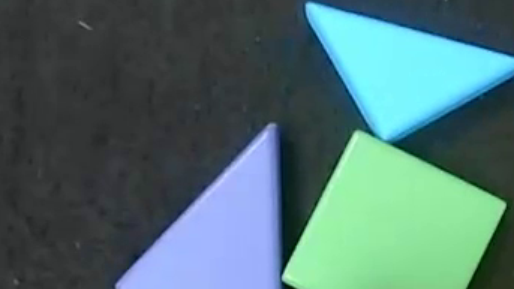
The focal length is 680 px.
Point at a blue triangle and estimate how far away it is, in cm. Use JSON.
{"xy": [405, 69], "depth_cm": 14.0}
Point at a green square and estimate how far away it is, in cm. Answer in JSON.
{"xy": [394, 240], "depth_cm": 13.7}
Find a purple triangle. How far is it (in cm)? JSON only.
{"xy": [215, 262], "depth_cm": 13.7}
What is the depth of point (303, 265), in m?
0.137
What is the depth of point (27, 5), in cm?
15.1
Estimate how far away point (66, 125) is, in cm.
14.9
